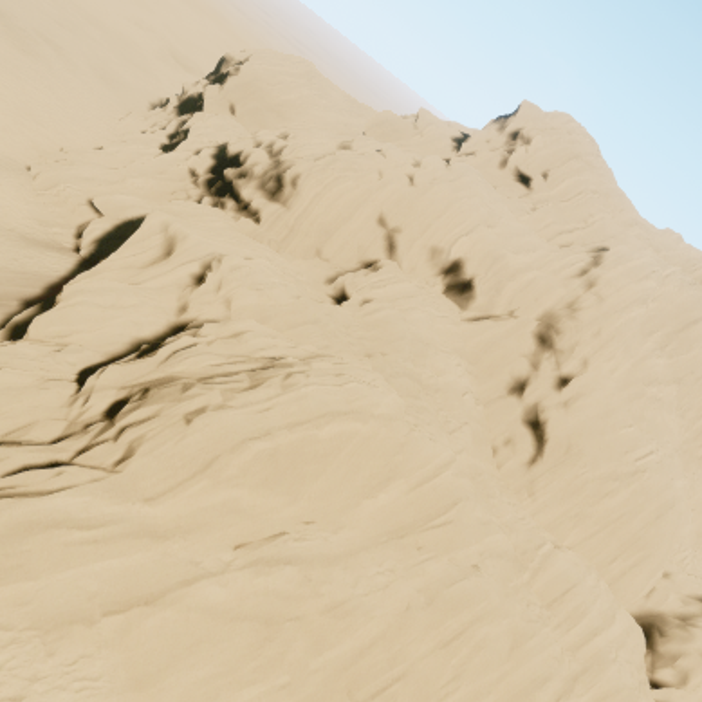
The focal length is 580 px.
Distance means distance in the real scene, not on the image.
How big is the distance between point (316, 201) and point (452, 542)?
20.4m

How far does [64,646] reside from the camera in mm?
12861

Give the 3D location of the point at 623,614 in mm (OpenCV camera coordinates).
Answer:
(11725, 11141, 24848)

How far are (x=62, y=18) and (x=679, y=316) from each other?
7909 centimetres

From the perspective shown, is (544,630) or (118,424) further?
(544,630)

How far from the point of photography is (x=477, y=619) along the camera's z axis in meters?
19.1

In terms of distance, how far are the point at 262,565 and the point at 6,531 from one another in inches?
237

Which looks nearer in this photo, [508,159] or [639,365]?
[639,365]

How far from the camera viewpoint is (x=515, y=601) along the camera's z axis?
2137 centimetres

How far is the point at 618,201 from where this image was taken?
3985 cm

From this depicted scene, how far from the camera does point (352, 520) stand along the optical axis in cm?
1880

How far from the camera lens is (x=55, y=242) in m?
36.6

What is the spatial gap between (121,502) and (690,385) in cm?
3387

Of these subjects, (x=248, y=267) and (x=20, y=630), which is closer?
(x=20, y=630)

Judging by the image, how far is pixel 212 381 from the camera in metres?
17.8

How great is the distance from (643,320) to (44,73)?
54936mm

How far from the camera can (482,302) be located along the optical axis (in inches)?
1310

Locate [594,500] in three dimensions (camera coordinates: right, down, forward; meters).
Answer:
(11.80, 7.10, 27.61)

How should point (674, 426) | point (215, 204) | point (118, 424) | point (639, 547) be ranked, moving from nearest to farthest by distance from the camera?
point (118, 424), point (639, 547), point (674, 426), point (215, 204)

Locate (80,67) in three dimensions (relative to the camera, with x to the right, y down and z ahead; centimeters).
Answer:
(-2879, -3061, 6202)

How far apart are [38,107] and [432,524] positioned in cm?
4678

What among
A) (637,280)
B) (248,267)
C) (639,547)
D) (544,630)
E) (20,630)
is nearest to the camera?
(20,630)

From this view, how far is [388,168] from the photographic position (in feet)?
110
